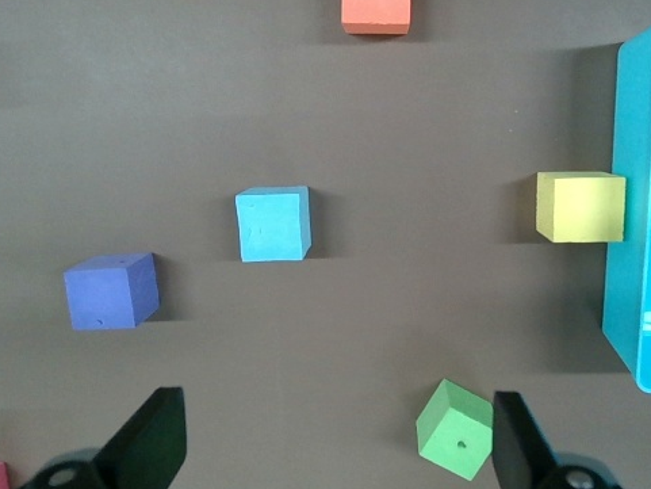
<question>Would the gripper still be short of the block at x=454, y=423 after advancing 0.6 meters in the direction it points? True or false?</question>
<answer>False</answer>
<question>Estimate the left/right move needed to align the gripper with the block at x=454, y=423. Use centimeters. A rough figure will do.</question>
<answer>Right by 9 centimeters</answer>
